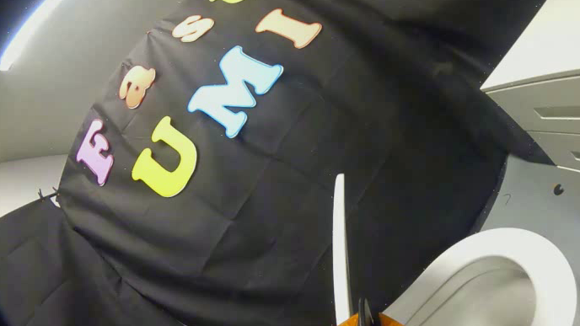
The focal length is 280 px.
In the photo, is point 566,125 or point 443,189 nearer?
point 566,125

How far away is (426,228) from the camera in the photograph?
991 millimetres

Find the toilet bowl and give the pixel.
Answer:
(561,291)

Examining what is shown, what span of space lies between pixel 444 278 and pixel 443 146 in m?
0.822

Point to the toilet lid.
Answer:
(340, 248)

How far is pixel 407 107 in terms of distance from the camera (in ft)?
3.466

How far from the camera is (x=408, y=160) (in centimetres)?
102.8

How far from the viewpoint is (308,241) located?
3.296 feet

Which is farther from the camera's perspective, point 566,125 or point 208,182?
point 208,182

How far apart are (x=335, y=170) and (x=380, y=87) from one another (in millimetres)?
445

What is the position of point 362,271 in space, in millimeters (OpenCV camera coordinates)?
(270, 488, 975)

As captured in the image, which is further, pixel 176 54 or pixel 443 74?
pixel 176 54

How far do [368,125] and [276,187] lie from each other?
0.452 meters

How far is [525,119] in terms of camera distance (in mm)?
333

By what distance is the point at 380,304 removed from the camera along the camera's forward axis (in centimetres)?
95.5

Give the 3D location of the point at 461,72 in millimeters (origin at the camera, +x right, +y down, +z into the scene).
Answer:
(665, -463, 932)

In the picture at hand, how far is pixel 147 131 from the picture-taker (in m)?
1.115

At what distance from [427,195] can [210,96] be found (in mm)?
1019

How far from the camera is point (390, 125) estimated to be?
1054mm
